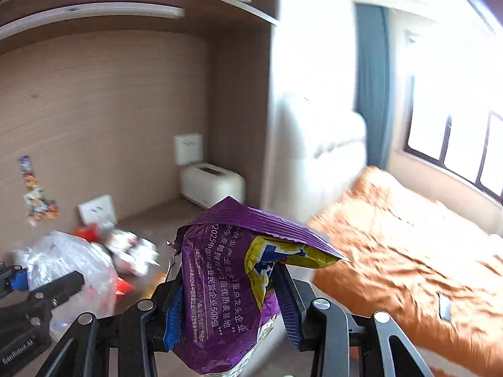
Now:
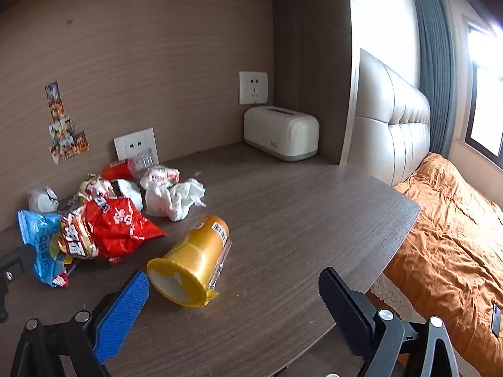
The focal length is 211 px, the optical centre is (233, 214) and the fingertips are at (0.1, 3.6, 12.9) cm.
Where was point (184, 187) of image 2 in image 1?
[142, 252]
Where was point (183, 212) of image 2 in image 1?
[144, 270]
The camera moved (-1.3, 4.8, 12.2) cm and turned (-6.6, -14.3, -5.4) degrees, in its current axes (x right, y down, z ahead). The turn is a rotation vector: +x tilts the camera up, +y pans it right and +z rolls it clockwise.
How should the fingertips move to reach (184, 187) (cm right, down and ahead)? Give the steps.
In image 1: (142, 252)
Lens distortion: too large to triangulate
Estimated depth ≈ 26.5 cm
Right of the camera ≈ -6.3 cm
Down from the camera ≈ -3.5 cm
Offset = (right, down, depth) - fingertips = (-6.3, -3.5, 26.5) - (0.1, 3.6, 12.9) = (-6.4, -7.1, 13.6) cm
Between the fingers? no
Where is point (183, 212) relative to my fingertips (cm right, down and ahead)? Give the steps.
In image 1: (144, 270)
Lens distortion: too large to triangulate
Estimated depth ≈ 27.0 cm
Right of the camera = (x - centre x) * depth / focal length = (183 - 233) * 27.0 / 211 = -6.4 cm
Down from the camera = (y - centre y) * depth / focal length = (212 - 214) * 27.0 / 211 = -0.3 cm
Offset = (right, down, depth) - fingertips = (-6.4, -0.3, 27.0) - (0.1, 3.6, 12.9) = (-6.5, -3.9, 14.1) cm
Between the fingers? no
